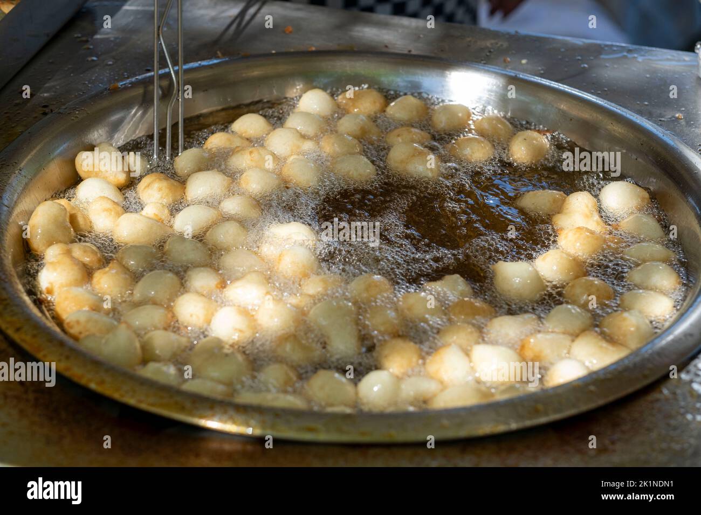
Question: The pale white dough ball at 460,396 is how far from the camera, in cm? Just the number.
Answer: 72.6

Question: Actual length of the pale white dough ball at 460,396, please. In cm, please. Just the number.
Answer: 4.2

